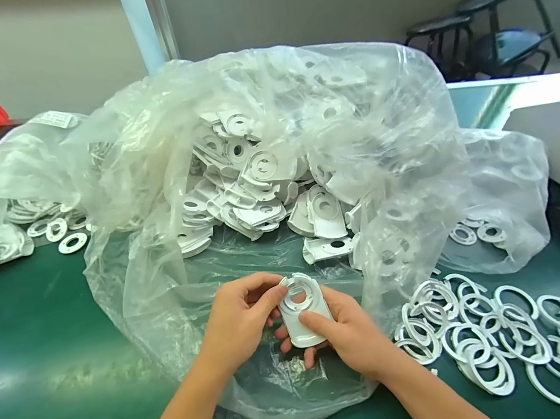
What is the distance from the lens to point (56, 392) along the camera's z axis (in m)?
0.30

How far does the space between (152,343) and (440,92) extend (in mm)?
560

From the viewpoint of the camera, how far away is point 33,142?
47.3 centimetres

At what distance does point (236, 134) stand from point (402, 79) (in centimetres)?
29.6

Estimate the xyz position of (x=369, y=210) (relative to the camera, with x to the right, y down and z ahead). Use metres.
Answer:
(0.139, 0.002, 0.386)

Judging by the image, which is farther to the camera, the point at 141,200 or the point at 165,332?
the point at 141,200

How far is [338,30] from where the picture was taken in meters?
1.89

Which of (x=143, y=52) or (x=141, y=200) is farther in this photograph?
(x=143, y=52)

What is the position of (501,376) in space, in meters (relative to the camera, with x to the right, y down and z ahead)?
(0.263, 0.199, 0.294)

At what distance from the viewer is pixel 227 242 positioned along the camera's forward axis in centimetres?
43.9

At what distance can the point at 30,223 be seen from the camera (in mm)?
492

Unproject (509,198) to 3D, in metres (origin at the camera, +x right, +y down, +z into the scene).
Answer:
(0.415, -0.019, 0.446)

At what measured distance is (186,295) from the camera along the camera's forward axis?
1.208 feet

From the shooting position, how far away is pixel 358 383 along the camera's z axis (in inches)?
11.58

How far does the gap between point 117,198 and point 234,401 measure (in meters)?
0.34

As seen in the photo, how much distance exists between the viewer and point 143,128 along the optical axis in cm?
37.5

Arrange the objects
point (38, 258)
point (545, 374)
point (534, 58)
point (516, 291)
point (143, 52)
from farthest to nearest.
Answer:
point (534, 58) → point (143, 52) → point (38, 258) → point (516, 291) → point (545, 374)

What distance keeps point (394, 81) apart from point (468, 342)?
384 mm

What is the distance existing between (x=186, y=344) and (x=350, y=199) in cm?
31.7

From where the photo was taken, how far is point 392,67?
0.40 meters

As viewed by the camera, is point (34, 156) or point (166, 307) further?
point (34, 156)

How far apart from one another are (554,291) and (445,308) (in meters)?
0.17

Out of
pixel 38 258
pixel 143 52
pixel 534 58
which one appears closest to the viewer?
pixel 38 258
